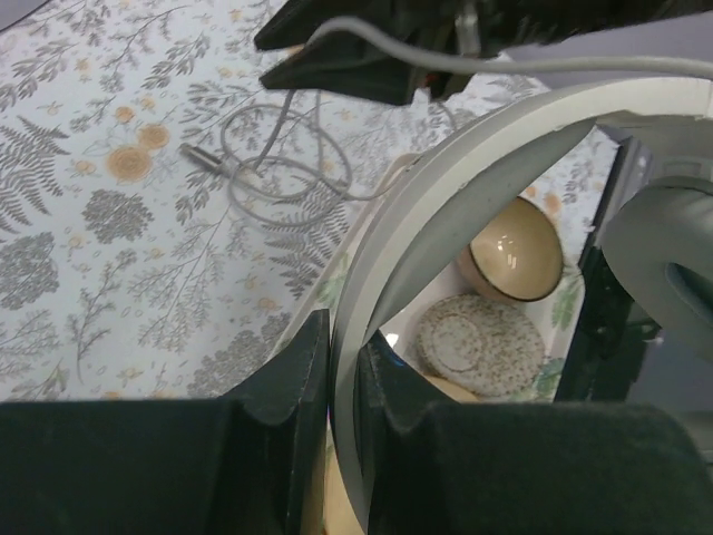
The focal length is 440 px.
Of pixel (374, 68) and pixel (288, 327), pixel (374, 68) is higher.
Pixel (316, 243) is 0.000 m above the table.
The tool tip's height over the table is 0.306 m.
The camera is 0.447 m above the table.
